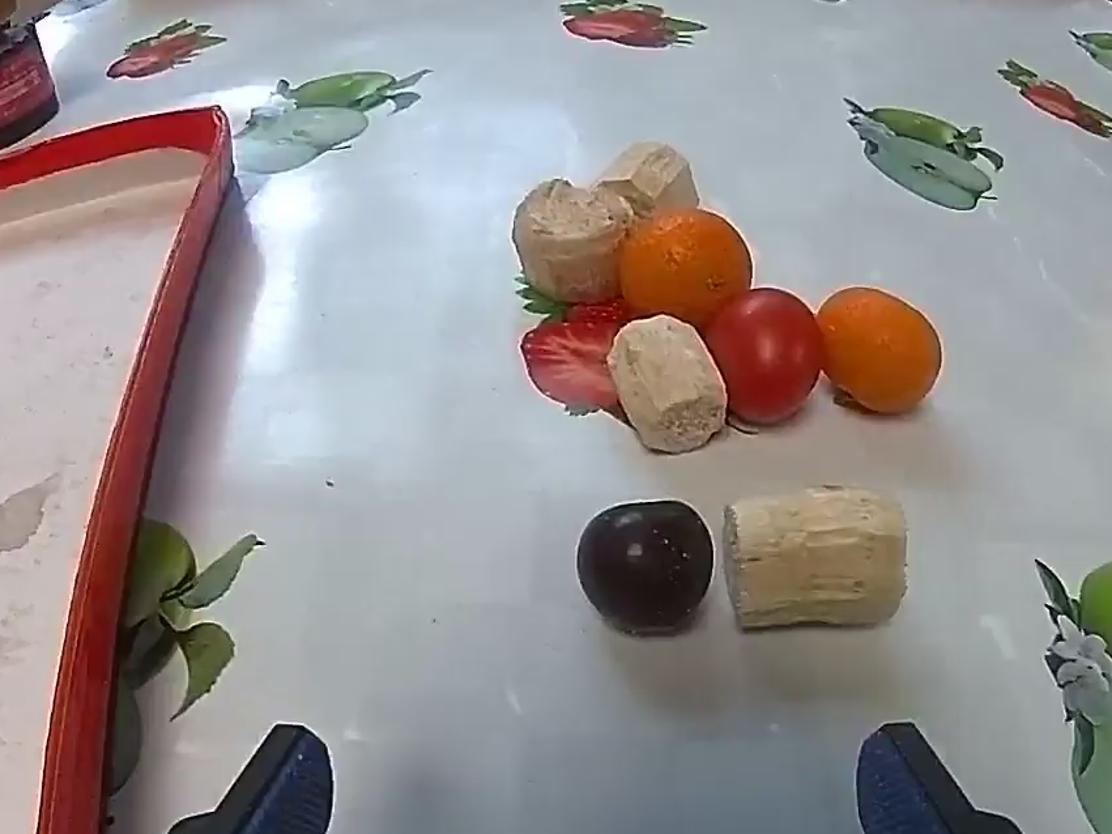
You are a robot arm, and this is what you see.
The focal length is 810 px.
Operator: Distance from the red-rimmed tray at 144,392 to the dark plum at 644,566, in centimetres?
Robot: I'd say 12.9 centimetres.
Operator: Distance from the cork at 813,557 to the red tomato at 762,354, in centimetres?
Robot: I'd say 5.7 centimetres.
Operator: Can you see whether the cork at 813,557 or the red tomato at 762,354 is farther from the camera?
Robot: The red tomato sits farther back.
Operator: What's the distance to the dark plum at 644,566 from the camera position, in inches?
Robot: 6.2 inches, roughly.
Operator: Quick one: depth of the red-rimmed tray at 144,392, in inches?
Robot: The depth is 6.9 inches.
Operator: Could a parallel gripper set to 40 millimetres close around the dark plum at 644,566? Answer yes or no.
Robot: yes
